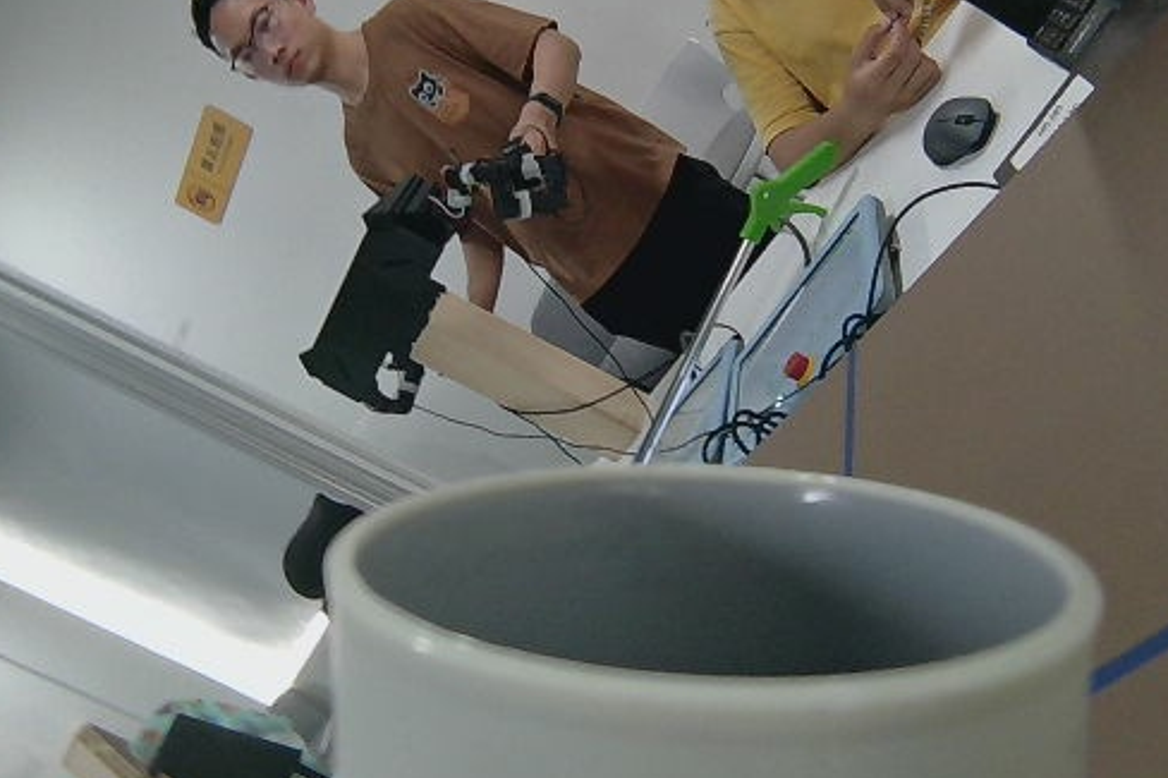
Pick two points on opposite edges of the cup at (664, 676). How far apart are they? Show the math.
True size: about 7.2 cm
Endpoints: (333, 676), (1087, 676)
Apparent size = 1087 - 333 = 754 px
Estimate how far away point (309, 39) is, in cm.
215.9
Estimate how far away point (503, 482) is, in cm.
15.2
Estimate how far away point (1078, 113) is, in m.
0.726
